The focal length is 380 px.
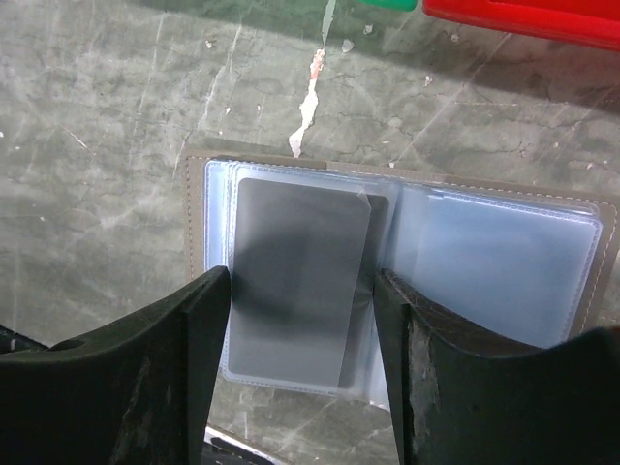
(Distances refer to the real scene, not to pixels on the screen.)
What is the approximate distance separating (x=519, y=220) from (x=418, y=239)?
0.109 ft

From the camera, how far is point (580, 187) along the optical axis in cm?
12.6

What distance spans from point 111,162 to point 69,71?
0.042 metres

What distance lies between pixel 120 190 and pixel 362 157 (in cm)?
11.4

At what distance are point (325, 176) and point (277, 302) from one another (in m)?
0.052

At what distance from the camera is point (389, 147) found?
139 mm

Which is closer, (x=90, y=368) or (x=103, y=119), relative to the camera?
(x=90, y=368)

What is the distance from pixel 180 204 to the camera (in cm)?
17.0

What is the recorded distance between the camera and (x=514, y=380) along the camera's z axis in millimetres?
46

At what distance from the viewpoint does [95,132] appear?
171 mm

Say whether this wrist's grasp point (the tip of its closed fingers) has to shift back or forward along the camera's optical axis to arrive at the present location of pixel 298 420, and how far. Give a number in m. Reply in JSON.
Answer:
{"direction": "forward", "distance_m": 0.037}

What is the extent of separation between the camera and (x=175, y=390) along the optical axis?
8.6cm

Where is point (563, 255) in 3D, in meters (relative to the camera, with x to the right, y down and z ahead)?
(0.082, 0.009, 0.126)

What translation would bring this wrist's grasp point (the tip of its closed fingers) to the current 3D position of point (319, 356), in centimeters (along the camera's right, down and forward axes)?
(0.4, 3.6, 0.8)

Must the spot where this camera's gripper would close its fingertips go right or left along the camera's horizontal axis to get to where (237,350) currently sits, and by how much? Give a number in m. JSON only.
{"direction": "left", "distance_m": 0.030}

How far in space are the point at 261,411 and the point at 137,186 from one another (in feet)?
0.411

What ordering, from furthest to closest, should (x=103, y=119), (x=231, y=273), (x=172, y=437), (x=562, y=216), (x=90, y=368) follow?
1. (x=103, y=119)
2. (x=231, y=273)
3. (x=562, y=216)
4. (x=172, y=437)
5. (x=90, y=368)

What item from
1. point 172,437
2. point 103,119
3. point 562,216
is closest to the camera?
point 172,437

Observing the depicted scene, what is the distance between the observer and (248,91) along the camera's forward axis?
0.483ft

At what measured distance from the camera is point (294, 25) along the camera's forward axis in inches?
5.36

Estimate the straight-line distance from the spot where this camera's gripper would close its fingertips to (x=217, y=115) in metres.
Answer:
0.073

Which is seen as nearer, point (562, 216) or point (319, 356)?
point (562, 216)

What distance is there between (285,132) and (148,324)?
88 millimetres

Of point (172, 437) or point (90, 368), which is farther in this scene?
point (172, 437)

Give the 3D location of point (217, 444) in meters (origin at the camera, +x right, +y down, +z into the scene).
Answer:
(-0.054, 0.116, 0.205)

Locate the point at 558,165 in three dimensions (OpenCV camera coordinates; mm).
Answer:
(81, -22, 126)

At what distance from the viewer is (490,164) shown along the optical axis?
5.19 inches
